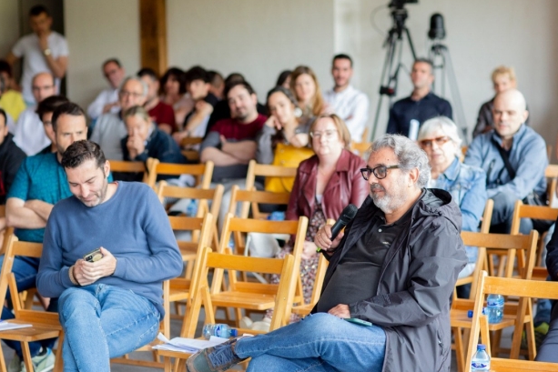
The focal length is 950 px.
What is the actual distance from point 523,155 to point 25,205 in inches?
107

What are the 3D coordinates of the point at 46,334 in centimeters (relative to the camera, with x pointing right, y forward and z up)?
(-94, 385, -60)

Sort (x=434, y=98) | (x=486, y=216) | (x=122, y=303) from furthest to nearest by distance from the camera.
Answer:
(x=434, y=98) → (x=486, y=216) → (x=122, y=303)

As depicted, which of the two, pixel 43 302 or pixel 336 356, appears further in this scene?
pixel 43 302

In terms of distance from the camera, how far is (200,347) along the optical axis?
3.59 metres

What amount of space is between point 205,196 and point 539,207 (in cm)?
175

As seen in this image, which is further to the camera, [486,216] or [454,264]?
[486,216]

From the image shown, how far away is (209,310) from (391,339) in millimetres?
1148

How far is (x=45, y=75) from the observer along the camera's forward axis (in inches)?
285

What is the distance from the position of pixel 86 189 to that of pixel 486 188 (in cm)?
245

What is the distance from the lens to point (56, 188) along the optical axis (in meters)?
4.76

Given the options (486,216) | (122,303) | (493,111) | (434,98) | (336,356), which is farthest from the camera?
(434,98)

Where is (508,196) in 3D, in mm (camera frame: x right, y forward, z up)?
(1229, 5116, -59)

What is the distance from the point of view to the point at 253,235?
521 cm

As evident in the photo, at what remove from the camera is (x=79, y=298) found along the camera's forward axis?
11.8ft

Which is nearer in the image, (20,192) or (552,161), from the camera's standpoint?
(20,192)

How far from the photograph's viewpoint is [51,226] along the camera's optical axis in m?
3.96

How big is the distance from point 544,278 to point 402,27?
4.38 meters

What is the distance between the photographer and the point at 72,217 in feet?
12.9

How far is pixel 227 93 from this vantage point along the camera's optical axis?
6.88 meters

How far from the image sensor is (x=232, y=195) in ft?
17.0

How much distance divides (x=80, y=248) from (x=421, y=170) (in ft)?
4.76

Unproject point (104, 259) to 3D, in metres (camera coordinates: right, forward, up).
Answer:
(-0.68, 3.71, -0.29)
